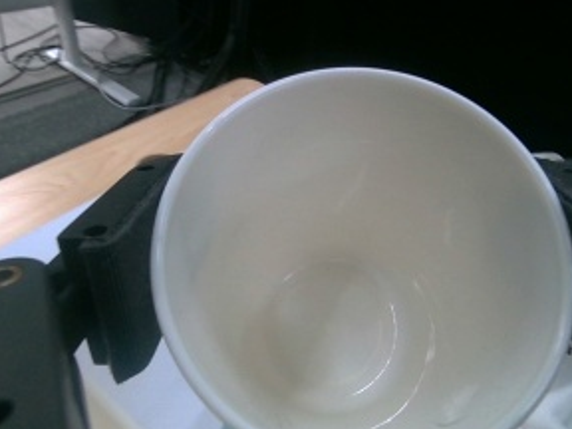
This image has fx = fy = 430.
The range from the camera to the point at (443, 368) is 9.8 cm.
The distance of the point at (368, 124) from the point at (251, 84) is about 59.6 cm.
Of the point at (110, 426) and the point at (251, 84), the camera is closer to the point at (110, 426).
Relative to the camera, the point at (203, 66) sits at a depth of 185.8 cm.
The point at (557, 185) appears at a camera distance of 8.6 cm.
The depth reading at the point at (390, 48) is 116.7 cm.
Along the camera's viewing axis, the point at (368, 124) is 10.5 cm out.
